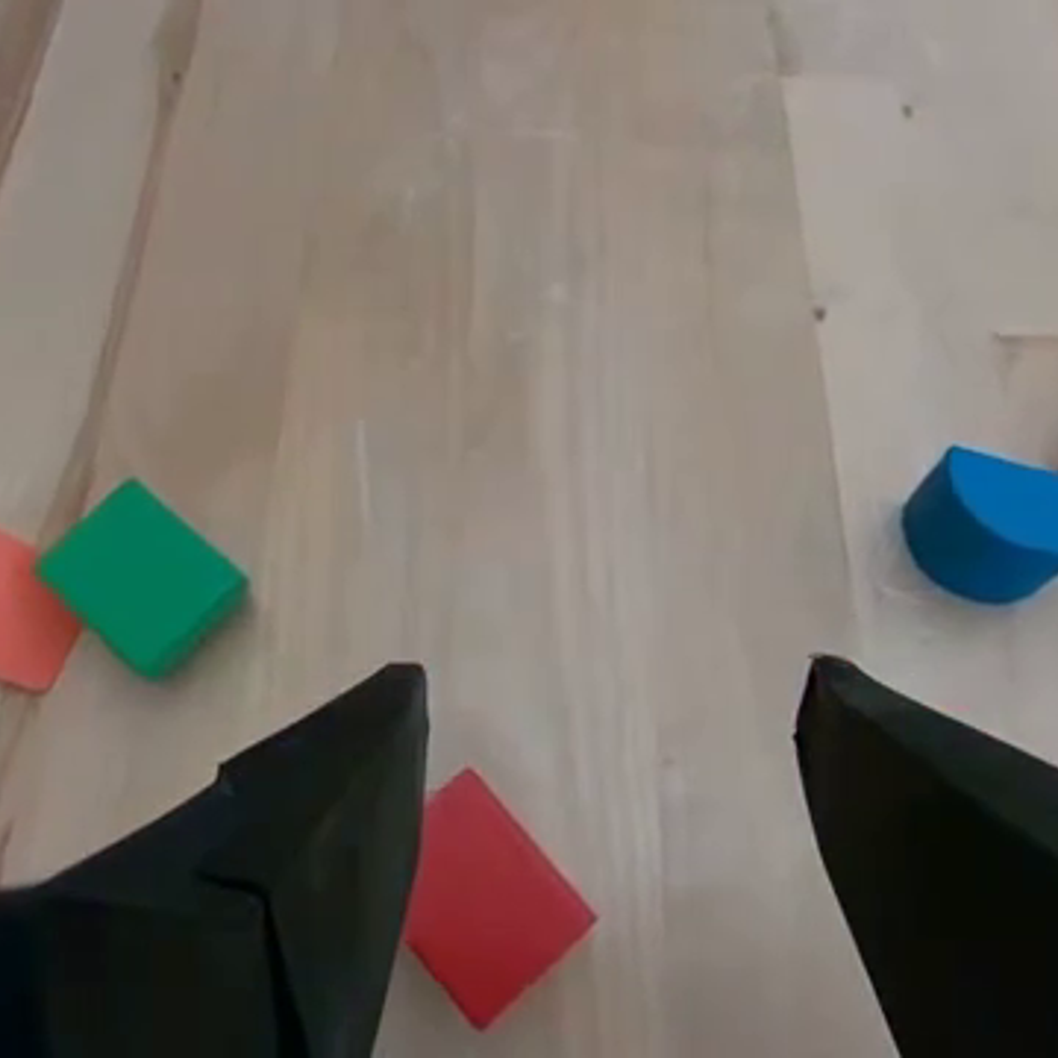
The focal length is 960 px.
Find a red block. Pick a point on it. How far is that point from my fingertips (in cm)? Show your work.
Where the fingertips would meet: at (629, 698), depth ≈ 10.9 cm
Red block: at (486, 894), depth ≈ 17.9 cm
Ahead = object depth − fingertip depth = 17.9 − 10.9 = 7.0 cm
Right of the fingertips ≈ -2.0 cm
Down from the fingertips ≈ 4.9 cm
Distance = √(ahead² + right² + down²) = √(7.0² + (-2.0)² + 4.9²) = 8.8 cm
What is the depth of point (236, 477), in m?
0.240
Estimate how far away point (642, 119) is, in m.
0.291
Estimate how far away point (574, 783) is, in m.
0.208
